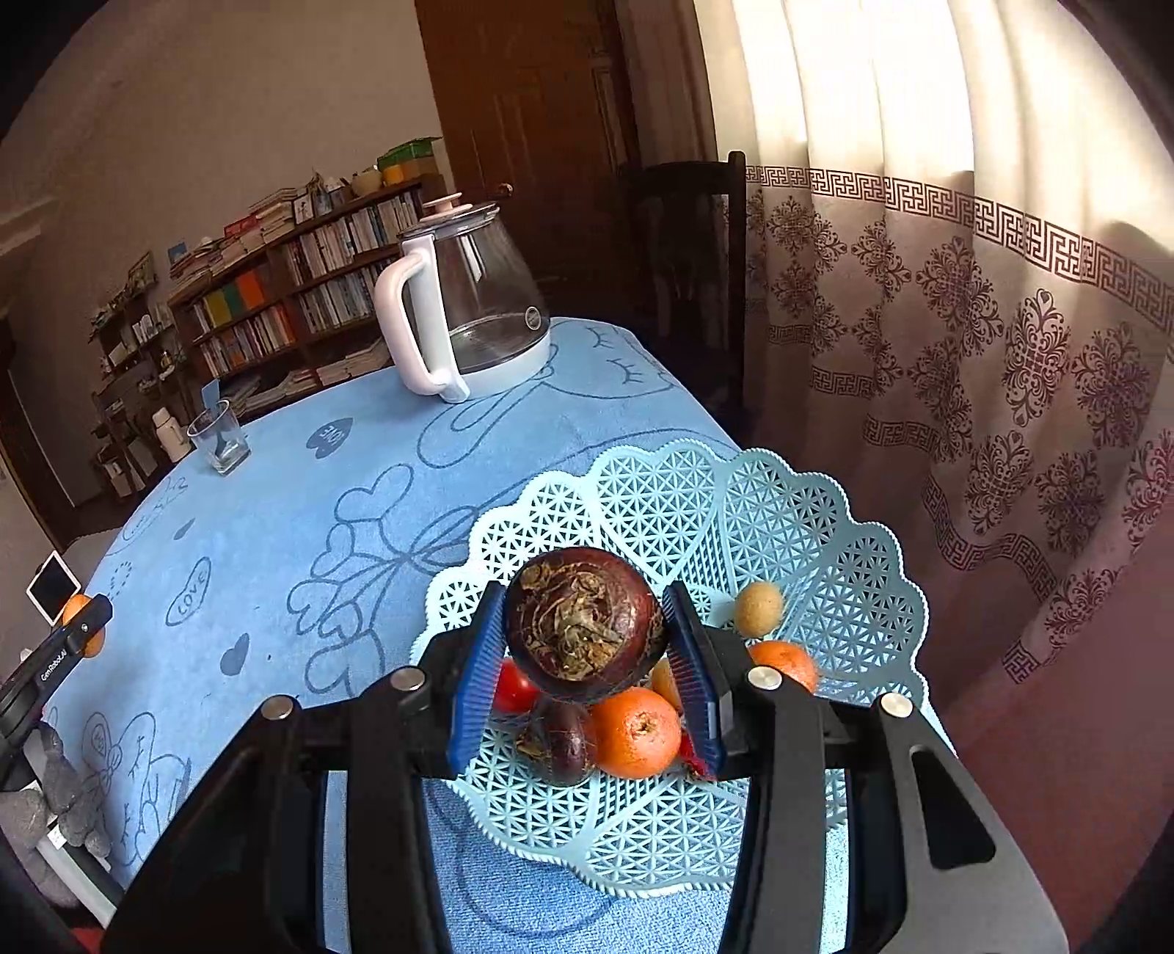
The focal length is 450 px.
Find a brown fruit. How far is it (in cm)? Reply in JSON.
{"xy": [585, 624], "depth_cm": 9.7}
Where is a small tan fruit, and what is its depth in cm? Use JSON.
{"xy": [760, 604], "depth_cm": 19.1}
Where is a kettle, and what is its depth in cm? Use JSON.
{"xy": [475, 329], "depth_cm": 41.3}
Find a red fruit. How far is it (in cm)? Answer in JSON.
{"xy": [515, 697], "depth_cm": 16.4}
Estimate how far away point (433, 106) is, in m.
1.322
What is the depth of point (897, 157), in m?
0.373
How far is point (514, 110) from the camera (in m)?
1.382
